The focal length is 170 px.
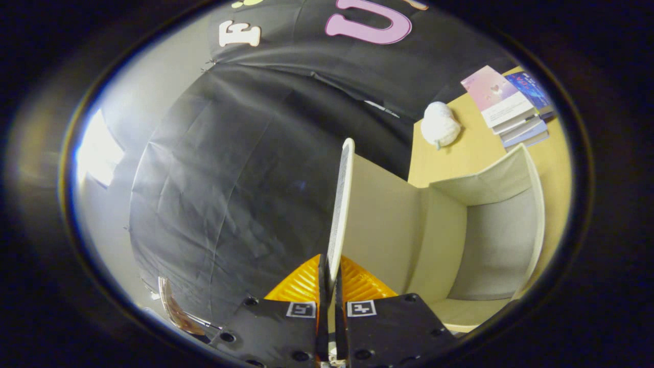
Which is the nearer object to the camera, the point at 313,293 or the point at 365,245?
the point at 313,293

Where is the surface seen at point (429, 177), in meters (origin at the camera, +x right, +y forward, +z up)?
(0.329, 0.488, 0.052)

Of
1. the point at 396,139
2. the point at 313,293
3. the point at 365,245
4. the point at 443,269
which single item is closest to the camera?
the point at 313,293

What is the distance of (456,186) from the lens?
21.6 centimetres

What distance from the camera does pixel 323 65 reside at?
576 millimetres

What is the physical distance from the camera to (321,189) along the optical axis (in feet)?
2.034

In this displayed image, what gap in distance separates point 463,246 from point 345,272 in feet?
1.027

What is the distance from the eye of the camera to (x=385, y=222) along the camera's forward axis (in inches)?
7.14

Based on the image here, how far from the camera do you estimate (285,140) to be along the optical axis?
2.004ft

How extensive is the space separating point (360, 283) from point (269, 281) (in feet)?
2.008

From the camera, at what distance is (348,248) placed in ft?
0.506

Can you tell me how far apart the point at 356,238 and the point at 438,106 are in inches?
21.28

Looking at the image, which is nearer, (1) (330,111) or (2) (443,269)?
(2) (443,269)

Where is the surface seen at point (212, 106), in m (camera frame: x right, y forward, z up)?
(-0.563, 0.549, 0.464)

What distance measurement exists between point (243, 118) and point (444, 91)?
0.892 metres

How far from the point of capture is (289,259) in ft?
1.841

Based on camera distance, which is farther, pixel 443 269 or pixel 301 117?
pixel 301 117

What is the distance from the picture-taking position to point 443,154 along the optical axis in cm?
44.0

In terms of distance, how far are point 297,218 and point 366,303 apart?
0.546 m

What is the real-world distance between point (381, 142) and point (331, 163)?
267mm

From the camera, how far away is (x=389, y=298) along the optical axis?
0.209ft

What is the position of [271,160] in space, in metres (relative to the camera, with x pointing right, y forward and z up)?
(-0.221, 0.591, 0.129)

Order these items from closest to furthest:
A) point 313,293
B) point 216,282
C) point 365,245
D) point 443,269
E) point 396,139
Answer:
point 313,293 < point 365,245 < point 443,269 < point 216,282 < point 396,139
